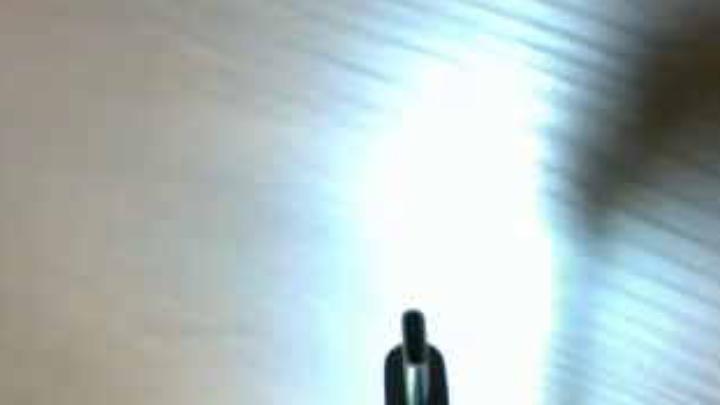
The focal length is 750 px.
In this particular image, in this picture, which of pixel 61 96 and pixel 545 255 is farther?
pixel 61 96

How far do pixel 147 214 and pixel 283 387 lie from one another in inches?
1.86

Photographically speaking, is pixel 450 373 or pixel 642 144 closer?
pixel 642 144

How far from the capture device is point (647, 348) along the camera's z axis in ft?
0.392

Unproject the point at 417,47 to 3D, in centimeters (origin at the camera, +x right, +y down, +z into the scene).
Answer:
(0.9, -2.3, 11.3)

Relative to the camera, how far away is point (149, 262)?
16.3 cm

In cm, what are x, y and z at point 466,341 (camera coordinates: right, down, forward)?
(2.0, 2.5, 13.5)

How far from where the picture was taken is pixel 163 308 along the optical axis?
16.9cm

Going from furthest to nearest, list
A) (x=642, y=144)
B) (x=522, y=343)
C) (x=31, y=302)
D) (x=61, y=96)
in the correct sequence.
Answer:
(x=31, y=302) > (x=61, y=96) > (x=522, y=343) > (x=642, y=144)

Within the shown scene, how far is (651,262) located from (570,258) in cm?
1.2

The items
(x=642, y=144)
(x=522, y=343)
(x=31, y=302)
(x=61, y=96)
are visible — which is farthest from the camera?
(x=31, y=302)

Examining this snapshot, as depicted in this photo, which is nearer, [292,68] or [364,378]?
[292,68]

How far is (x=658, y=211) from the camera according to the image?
108 millimetres

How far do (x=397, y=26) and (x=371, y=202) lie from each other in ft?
0.104

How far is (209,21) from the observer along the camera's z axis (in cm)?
12.7

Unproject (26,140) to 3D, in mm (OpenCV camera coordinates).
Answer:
(-70, -13, 162)

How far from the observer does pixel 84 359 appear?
194 mm

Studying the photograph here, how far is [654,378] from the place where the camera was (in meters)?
0.122

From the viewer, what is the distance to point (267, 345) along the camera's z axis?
0.160 m

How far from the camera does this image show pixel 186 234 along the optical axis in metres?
0.154

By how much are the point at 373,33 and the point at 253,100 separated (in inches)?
1.06

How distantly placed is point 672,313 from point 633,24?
4.6cm
